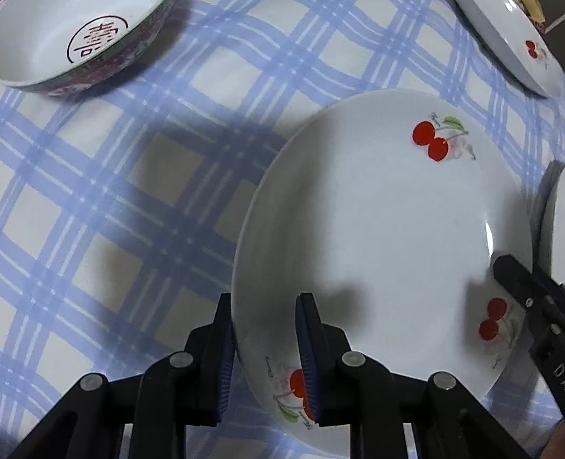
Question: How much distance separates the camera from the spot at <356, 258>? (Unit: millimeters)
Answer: 141 mm.

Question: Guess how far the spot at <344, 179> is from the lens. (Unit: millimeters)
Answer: 138 mm.

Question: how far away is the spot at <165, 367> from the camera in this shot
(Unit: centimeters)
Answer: 7.1 cm.

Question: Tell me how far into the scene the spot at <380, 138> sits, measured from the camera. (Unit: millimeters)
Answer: 139 mm.

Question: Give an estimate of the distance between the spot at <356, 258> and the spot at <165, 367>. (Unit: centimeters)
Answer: 9.9 cm.

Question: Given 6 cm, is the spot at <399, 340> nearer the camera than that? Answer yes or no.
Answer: No.

